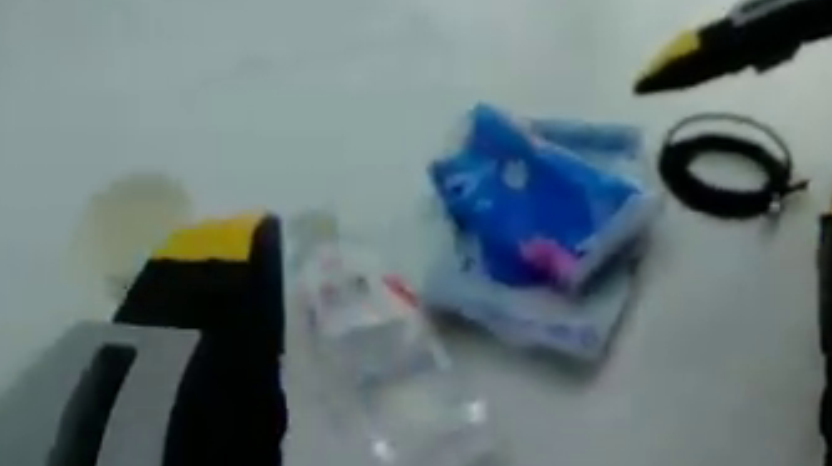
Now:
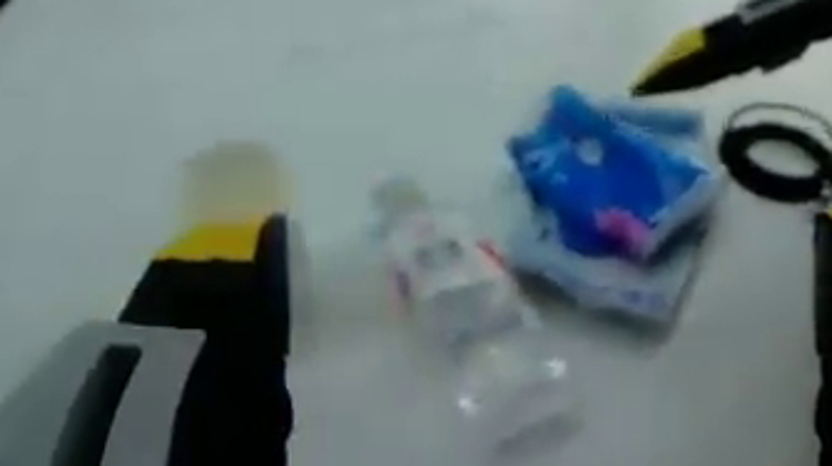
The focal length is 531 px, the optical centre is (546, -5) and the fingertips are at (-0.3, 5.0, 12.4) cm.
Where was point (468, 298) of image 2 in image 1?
[380, 337]
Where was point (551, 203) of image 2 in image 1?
[476, 229]
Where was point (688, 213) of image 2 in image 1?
[619, 239]
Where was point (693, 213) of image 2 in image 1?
[625, 238]
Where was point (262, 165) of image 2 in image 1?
[172, 196]
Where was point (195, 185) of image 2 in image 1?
[106, 216]
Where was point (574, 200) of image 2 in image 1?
[497, 227]
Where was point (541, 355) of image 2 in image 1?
[458, 397]
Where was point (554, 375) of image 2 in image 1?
[472, 419]
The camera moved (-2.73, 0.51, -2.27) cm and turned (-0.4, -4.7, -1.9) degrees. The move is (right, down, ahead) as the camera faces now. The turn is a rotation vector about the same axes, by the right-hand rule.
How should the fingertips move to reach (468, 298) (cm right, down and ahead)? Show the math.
Match in image 1: (380, 337)
Lens distortion: too large to triangulate
Depth by eye ≈ 21.5 cm
Right of the camera ≈ -3.6 cm
Down from the camera ≈ 14.1 cm
From the fingertips = (right, down, depth) − fingertips = (-3.6, 14.1, 21.5) − (-0.3, 5.0, 12.4) = (-3.3, 9.1, 9.1) cm
Is that point where the fingertips would close? no
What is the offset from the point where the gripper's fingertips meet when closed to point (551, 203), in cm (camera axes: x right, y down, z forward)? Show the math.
Match in image 1: (476, 229)
Lens distortion: too large to triangulate
Depth by eye ≈ 32.8 cm
Right of the camera ≈ 0.3 cm
Down from the camera ≈ 13.6 cm
From the fingertips = (right, down, depth) − fingertips = (0.3, 13.6, 32.8) − (-0.3, 5.0, 12.4) = (0.6, 8.6, 20.4) cm
Is that point where the fingertips would close? no
